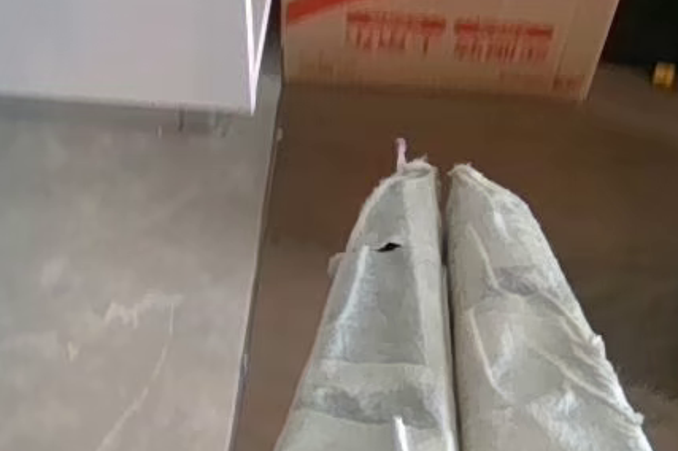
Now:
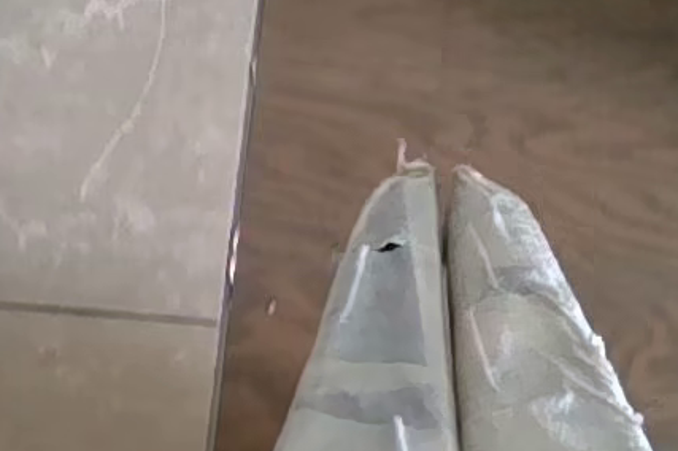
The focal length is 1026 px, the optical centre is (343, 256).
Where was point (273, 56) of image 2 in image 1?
[261, 350]
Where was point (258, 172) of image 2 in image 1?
[246, 443]
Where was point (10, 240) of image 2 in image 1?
out of view
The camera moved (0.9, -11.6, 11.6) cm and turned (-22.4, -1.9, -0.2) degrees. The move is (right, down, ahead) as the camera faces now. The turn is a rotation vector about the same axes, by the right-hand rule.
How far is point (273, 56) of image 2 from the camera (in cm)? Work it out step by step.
Match in image 1: (261, 350)
Lens distortion: small
Without the rotation = (261, 350) rotated by (22.4, 1.9, 0.2) degrees = (293, -61)
Disparity in y = -61 - 56 = -117 px
Pixels from centre = -61 - 256 = -317 px
Depth = (focal length * move down - pixels from centre * move ahead) / disparity = (1026 * (-11.6) - (-317) * 11.6) / (-117) = (-11901.6 - (-3677.2)) / (-117) = -8224.4 / (-117) = 70.3 cm
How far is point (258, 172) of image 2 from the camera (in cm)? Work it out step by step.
Match in image 1: (246, 443)
Lens distortion: small
Without the rotation = (246, 443) rotated by (22.4, 1.9, 0.2) degrees = (280, 36)
Disparity in y = 36 - 172 = -136 px
Pixels from centre = 36 - 256 = -220 px
Depth = (focal length * move down - pixels from centre * move ahead) / disparity = (1026 * (-11.6) - (-220) * 11.6) / (-136) = (-11901.6 - (-2552)) / (-136) = -9349.6 / (-136) = 68.7 cm
